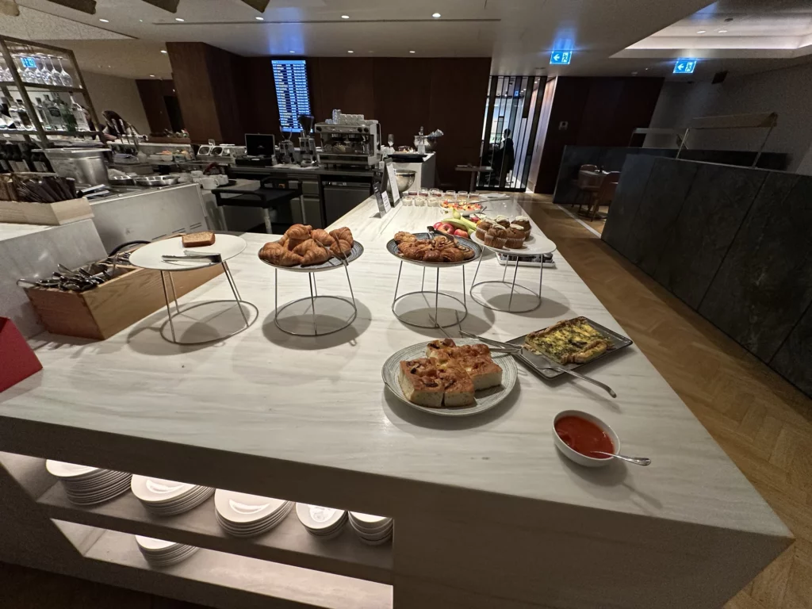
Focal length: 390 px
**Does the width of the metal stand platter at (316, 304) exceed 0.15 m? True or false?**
True

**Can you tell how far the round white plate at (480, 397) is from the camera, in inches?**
About 28.6 in from the camera.

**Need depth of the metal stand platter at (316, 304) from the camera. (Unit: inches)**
Somewhere near 42.2 in.

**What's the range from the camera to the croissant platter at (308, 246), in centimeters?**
About 84.0 cm from the camera.

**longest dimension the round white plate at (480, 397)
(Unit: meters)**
It measures roughly 0.252 m.

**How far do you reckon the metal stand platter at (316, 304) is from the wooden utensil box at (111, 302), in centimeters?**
Best guess: 46.2 cm.

